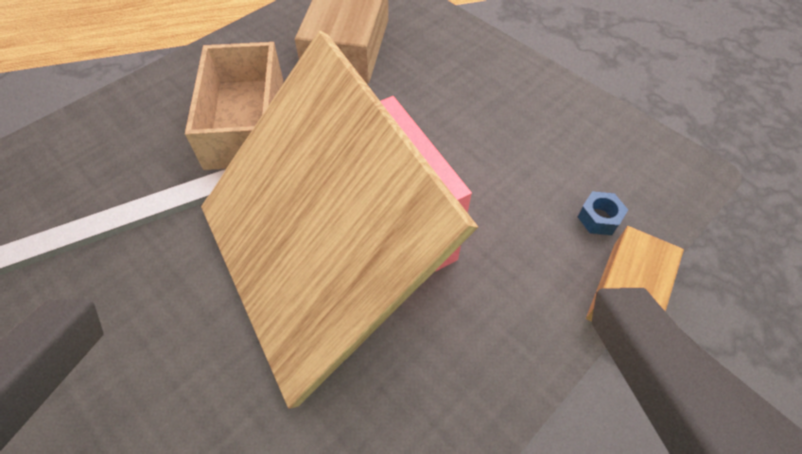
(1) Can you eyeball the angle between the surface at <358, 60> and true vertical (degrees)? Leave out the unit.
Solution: 0
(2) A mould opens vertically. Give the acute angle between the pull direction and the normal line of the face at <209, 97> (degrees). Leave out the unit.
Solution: 90
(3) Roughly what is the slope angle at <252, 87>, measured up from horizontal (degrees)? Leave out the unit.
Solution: 0
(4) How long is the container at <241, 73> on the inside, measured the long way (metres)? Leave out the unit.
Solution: 0.06
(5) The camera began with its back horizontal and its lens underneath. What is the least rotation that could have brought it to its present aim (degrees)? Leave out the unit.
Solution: 33
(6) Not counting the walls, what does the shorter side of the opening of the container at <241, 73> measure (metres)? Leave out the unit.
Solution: 0.04
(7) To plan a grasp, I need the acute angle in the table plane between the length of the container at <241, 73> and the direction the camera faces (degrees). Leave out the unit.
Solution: 5
